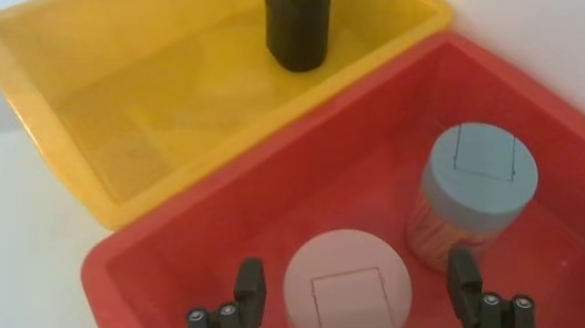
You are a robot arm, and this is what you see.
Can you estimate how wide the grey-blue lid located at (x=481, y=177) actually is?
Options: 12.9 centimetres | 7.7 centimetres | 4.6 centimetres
4.6 centimetres
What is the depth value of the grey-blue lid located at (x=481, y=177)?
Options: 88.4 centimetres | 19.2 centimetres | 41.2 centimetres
19.2 centimetres
